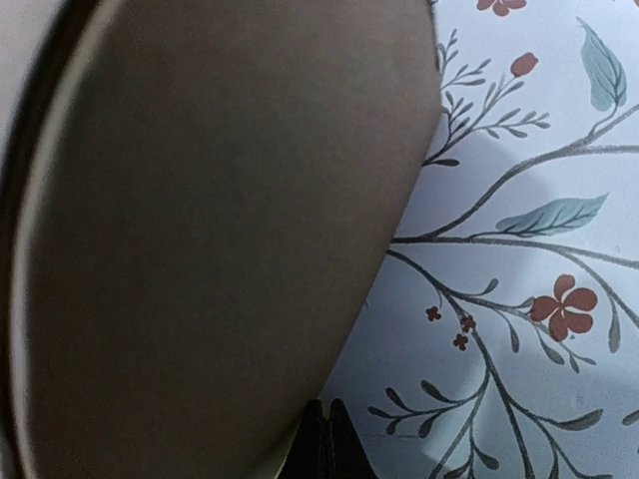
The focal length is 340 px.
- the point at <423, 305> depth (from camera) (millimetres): 86
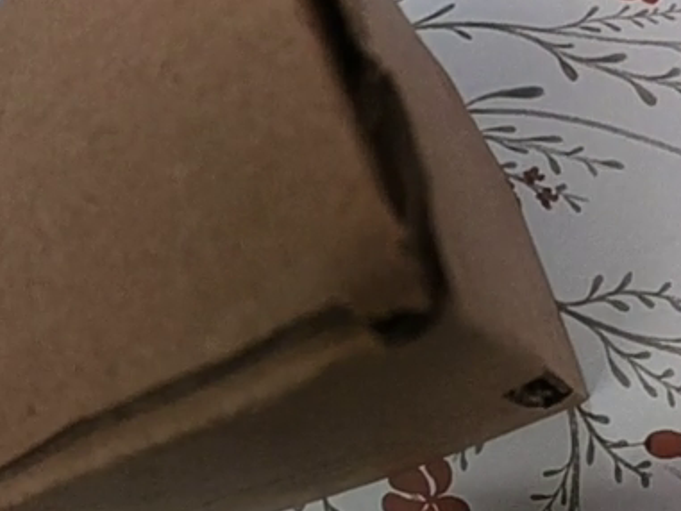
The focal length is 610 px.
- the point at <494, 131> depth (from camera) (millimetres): 126
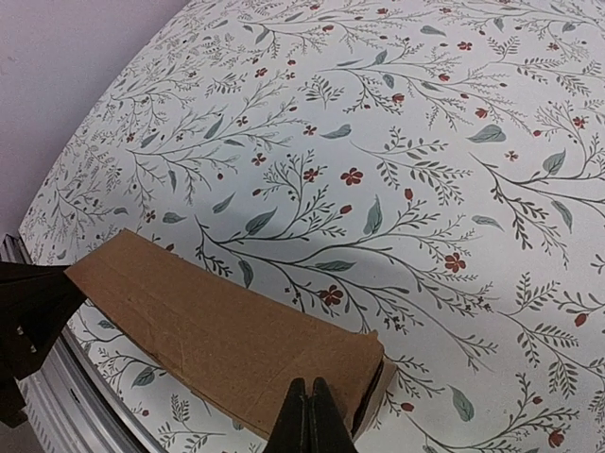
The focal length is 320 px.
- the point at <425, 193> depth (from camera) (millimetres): 228
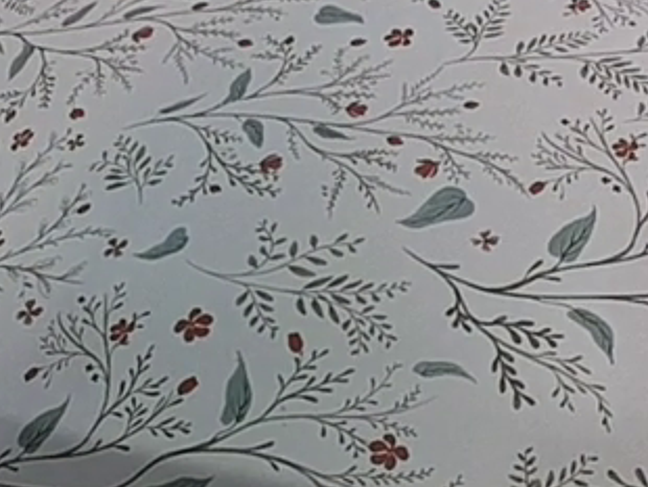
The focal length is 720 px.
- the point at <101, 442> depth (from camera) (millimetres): 285
